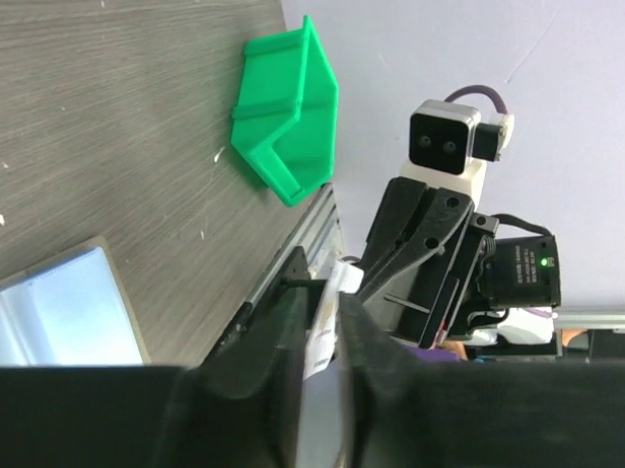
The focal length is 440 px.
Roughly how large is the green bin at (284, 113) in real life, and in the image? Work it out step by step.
Actual size: about 18.6 cm
Edges: (279, 198), (290, 31)
Size in pixels = sqrt((290 - 279)^2 + (198 - 31)^2) = 167 px
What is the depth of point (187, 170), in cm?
39.0
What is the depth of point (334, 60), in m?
0.68
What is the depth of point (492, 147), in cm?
29.1
